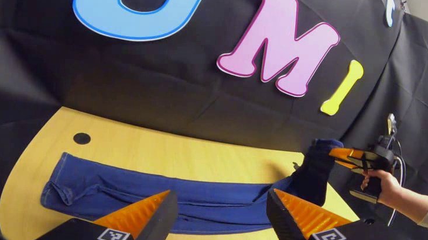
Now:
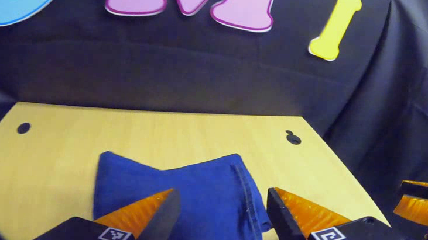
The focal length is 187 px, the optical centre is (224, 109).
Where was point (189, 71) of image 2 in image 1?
[247, 114]
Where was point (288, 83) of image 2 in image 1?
[300, 128]
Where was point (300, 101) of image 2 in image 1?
[305, 142]
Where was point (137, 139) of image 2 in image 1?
[204, 154]
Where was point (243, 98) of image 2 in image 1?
[271, 134]
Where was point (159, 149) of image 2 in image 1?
[220, 163]
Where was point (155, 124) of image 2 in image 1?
[214, 145]
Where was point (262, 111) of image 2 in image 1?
[279, 144]
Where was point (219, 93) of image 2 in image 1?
[258, 129]
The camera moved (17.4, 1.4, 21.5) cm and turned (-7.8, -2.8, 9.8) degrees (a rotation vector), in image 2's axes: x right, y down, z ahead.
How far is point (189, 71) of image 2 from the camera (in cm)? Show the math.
Match in image 1: (247, 114)
Lens distortion: too large to triangulate
Estimated depth ≈ 38.3 cm
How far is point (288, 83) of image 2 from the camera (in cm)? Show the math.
Match in image 1: (300, 128)
Lens distortion: too large to triangulate
Estimated depth ≈ 48.2 cm
